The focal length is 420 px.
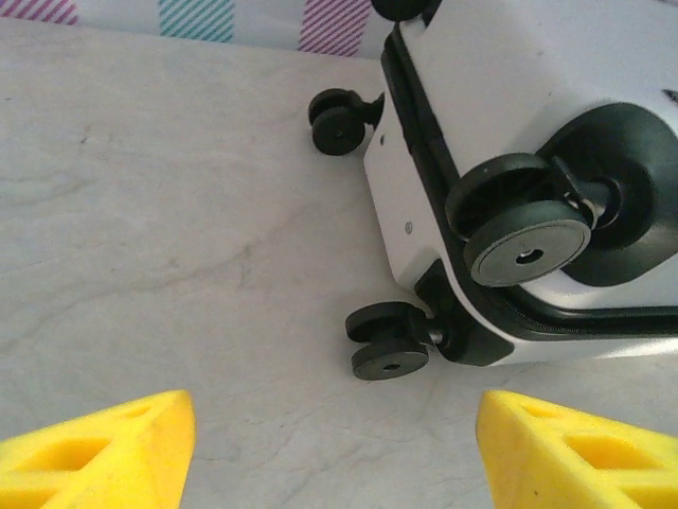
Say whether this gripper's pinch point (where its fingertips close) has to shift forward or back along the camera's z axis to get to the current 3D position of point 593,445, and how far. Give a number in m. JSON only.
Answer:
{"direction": "back", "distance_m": 0.023}

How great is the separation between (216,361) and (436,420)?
176 millimetres

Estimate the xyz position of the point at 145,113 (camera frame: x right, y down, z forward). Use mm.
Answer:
(-192, -146, 424)

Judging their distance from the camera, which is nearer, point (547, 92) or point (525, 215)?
point (525, 215)

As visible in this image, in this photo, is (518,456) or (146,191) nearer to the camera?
(518,456)

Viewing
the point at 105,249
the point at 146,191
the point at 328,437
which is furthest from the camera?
the point at 146,191

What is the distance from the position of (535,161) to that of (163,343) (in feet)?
0.882

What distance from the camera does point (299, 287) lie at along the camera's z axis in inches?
14.15

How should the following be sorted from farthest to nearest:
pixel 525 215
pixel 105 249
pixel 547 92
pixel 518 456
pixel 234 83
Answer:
pixel 234 83 → pixel 105 249 → pixel 547 92 → pixel 525 215 → pixel 518 456

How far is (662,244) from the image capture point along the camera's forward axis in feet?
0.664

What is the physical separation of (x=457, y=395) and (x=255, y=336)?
0.171m

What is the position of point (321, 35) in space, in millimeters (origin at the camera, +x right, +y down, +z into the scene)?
(-15, -297, 558)

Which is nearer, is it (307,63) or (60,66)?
(60,66)

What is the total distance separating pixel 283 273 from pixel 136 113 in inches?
9.11

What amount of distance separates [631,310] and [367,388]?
0.187 metres

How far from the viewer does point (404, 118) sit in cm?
33.5

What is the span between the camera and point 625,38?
25.6 cm

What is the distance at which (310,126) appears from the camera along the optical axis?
479 millimetres

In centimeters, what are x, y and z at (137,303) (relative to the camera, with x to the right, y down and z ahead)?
(-14.9, 3.6, 31.6)

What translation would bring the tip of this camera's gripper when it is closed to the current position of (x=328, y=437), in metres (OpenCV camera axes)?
(-0.004, 0.095, 0.205)

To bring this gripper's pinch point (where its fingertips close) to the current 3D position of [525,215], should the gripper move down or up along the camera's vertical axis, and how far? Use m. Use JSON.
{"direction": "up", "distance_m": 0.053}

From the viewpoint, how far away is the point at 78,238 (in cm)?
33.2

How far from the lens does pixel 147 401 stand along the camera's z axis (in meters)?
0.084

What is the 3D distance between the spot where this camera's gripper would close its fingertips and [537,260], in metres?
0.154

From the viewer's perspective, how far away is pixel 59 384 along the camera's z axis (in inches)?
10.72

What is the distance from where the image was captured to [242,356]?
1.029 ft

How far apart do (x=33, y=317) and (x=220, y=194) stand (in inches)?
7.04
